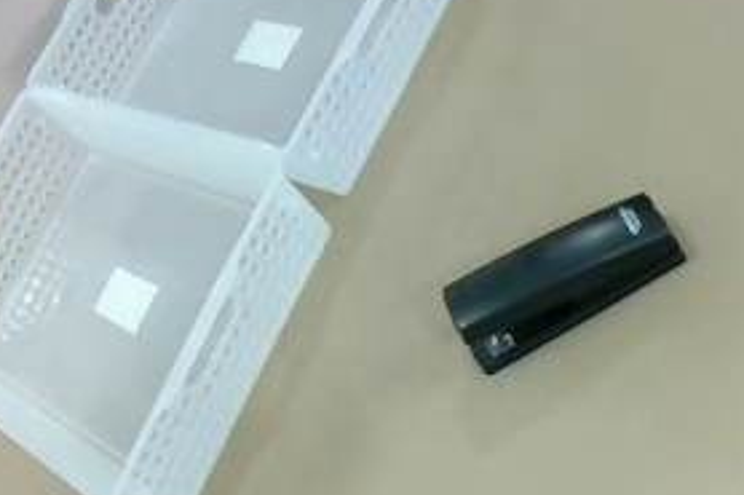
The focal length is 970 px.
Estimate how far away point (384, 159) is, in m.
0.590
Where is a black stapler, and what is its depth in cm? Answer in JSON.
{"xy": [520, 301], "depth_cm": 45.9}
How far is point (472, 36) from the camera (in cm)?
59.4
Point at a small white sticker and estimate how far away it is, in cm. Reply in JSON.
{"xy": [268, 44], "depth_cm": 68.1}
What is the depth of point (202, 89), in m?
0.697
